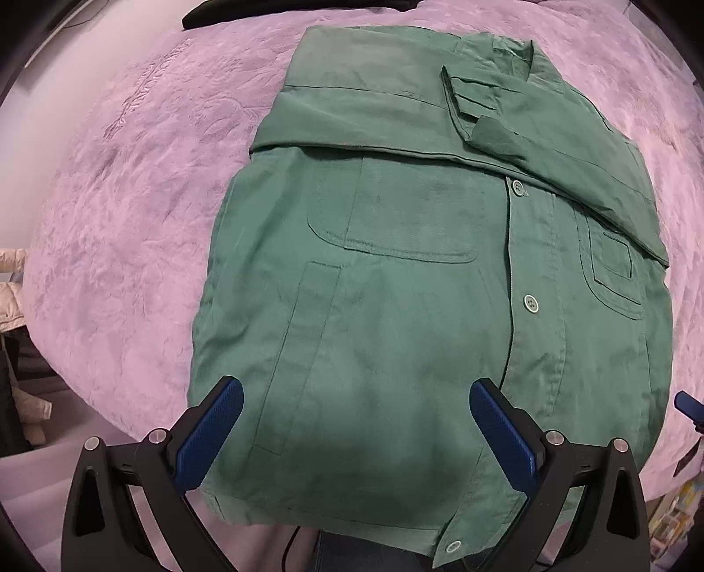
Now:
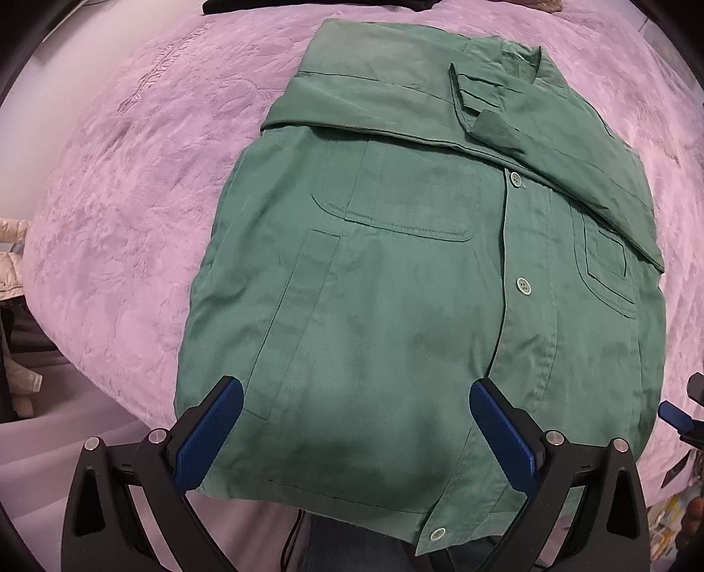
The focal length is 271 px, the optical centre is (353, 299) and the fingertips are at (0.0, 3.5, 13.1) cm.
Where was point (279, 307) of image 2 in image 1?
[283, 345]
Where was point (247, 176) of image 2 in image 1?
[239, 206]
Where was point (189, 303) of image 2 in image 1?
[192, 343]
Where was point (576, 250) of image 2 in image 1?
[581, 257]
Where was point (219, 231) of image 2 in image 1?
[215, 267]
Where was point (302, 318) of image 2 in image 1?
[307, 355]
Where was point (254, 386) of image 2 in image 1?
[266, 425]
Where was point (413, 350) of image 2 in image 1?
[422, 379]
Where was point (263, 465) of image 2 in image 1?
[281, 496]
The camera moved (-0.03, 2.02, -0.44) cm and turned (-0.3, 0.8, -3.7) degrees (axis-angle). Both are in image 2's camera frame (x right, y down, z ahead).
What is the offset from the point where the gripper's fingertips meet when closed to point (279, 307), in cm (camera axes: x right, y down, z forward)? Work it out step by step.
In image 1: (283, 345)
Lens distortion: small
Without the rotation = (283, 345) rotated by (0.3, -0.8, 3.7) degrees = (276, 339)
Parallax in y = 339 − 307 = 32 px
Pixels from centre = 339 − 299 = 40 px
Depth = (focal length × move down − pixels from centre × move ahead) ÷ parallax = (271 × 2.02 − 40 × (-0.44)) ÷ 32 = (547.42 − (-17.6)) ÷ 32 = 565.02 ÷ 32 = 17.7 cm
Right of the camera = (x − centre x) × depth ÷ focal length = (279 − 353) × 17.7 ÷ 271 = -4.8 cm
Down from the camera = (y − centre y) × depth ÷ focal length = (307 − 299) × 17.7 ÷ 271 = 0.5 cm
From the fingertips = (right, down, depth) − fingertips = (-4.8, 0.5, 17.7) − (0.0, 3.5, 13.1) = (-4.8, -3.0, 4.6) cm
Would closing now pinch that exact spot? no
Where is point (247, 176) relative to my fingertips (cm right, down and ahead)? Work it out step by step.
In image 1: (239, 206)
Lens distortion: too large to triangulate
Depth ≈ 18.0 cm
Right of the camera ≈ -8.1 cm
Down from the camera ≈ -9.3 cm
From the fingertips = (right, down, depth) − fingertips = (-8.1, -9.3, 18.0) − (0.0, 3.5, 13.1) = (-8.1, -12.8, 4.9) cm
Would closing now pinch that exact spot? no
